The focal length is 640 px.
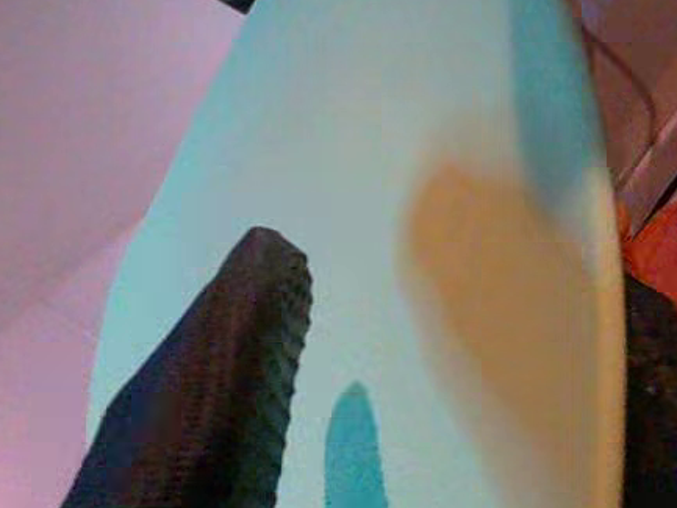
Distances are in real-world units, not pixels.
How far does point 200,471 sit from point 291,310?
0.092 feet

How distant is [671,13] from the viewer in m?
0.415

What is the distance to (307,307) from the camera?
0.316ft

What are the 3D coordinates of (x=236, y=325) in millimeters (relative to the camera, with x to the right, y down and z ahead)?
(-12, 8, 75)

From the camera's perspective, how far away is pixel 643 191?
50.4 centimetres

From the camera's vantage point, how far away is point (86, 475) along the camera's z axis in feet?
0.218

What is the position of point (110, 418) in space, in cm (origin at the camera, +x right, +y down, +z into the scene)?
(-2.4, 1.7, 7.1)

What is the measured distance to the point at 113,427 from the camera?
69mm

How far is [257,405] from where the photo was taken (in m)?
0.071

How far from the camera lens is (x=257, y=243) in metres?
0.096

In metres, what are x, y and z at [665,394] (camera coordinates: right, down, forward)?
(0.035, 0.015, 0.066)

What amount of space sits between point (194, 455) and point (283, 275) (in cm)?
3.1

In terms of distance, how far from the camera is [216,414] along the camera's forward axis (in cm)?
6.6

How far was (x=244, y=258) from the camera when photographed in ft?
0.300

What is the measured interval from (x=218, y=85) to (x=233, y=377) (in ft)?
0.543
